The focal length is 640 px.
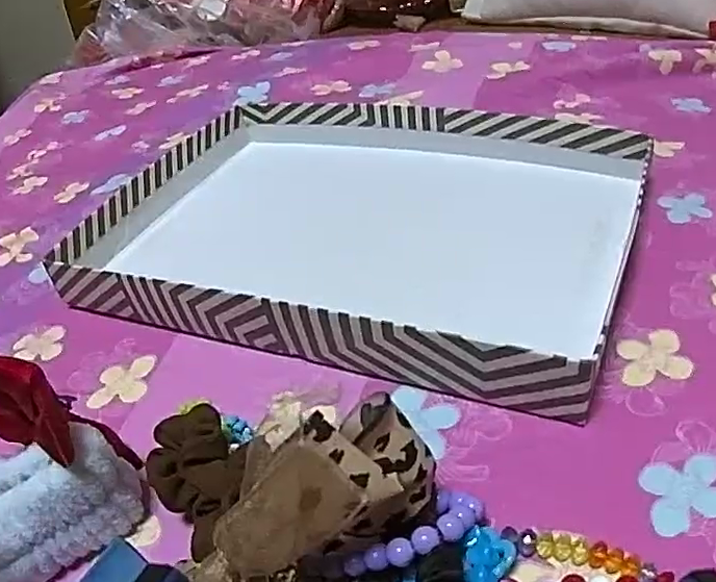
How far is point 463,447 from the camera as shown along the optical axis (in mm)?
252

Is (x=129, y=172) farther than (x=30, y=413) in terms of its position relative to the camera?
Yes

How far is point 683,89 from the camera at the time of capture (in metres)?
0.535

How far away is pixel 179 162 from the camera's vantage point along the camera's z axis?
1.551 ft

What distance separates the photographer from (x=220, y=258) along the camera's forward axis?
0.398 metres

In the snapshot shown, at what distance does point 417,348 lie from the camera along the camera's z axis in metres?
0.262

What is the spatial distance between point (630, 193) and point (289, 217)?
0.224 m

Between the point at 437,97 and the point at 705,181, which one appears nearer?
the point at 705,181

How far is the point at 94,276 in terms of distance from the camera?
350mm

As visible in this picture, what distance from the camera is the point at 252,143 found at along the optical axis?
1.751 feet

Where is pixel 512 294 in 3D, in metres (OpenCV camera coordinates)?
(0.079, 0.001, 0.323)

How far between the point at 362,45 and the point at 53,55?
3.937ft

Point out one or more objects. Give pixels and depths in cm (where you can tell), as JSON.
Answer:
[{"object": "leopard ribbon bow", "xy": [331, 487], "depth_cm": 16.9}, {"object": "empty striped box", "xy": [352, 342], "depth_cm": 27.9}, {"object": "pale blue fluffy band", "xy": [40, 519]}, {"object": "red bow", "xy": [19, 404], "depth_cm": 21.5}]

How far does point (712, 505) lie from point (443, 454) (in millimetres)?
111

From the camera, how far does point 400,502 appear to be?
20.3 centimetres

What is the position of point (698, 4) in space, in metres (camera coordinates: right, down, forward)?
(0.488, -0.454, 0.792)

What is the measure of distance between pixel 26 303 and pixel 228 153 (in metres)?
0.201

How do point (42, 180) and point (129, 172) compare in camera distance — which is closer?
point (129, 172)
